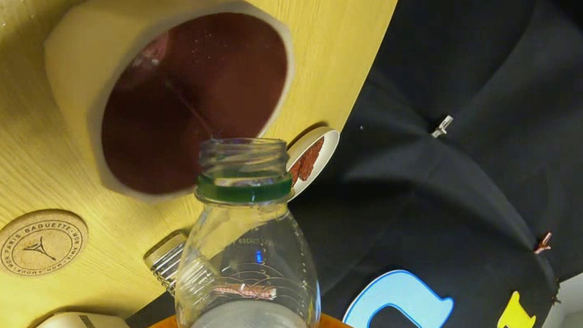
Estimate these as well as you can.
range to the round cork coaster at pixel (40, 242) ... 149 millimetres.
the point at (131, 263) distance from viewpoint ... 314 millimetres.
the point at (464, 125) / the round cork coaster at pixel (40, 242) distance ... 1031 millimetres.
